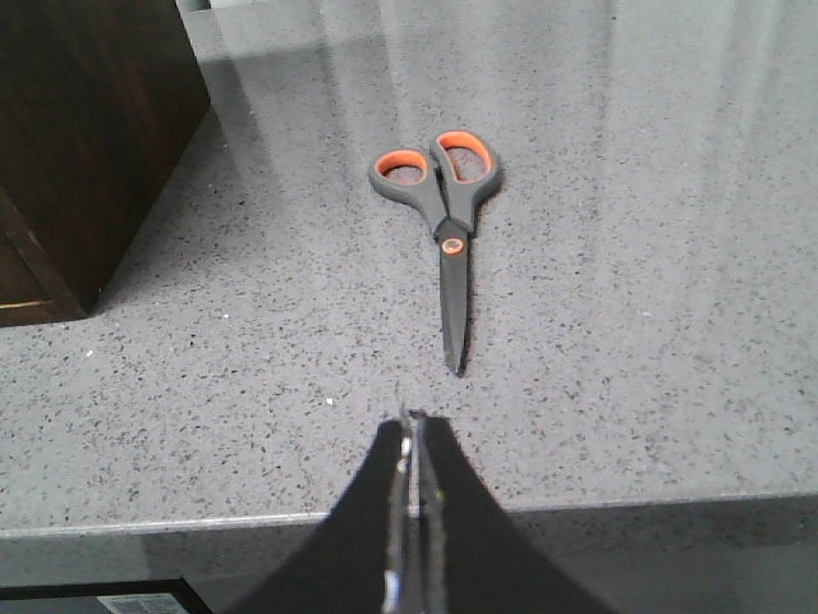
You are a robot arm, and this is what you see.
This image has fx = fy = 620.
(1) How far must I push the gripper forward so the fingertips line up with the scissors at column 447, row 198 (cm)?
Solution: 25.3
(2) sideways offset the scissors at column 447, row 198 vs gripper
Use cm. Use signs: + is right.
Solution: 2.2
